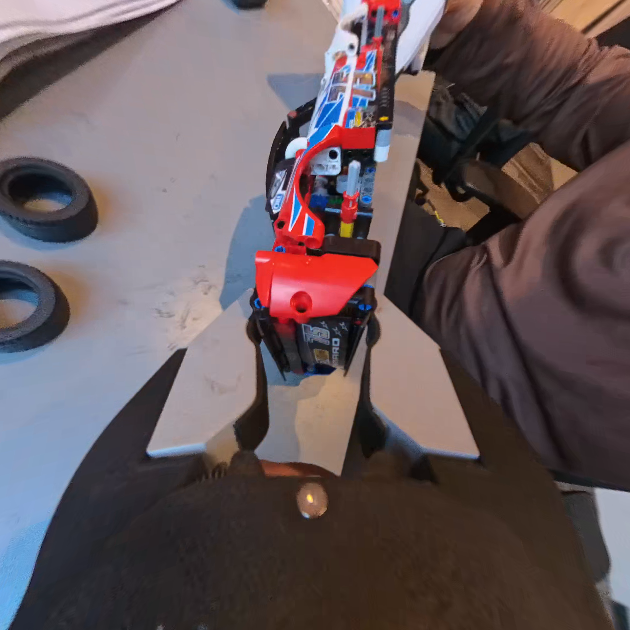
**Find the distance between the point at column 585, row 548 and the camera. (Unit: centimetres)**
33.3 centimetres

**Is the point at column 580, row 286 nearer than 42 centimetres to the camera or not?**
Yes

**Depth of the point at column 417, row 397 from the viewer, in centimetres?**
7.4 centimetres

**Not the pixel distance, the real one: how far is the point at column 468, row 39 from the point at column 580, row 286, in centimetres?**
31.5 centimetres

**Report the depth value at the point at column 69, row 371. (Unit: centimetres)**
14.5 centimetres

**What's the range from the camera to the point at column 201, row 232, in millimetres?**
205 millimetres

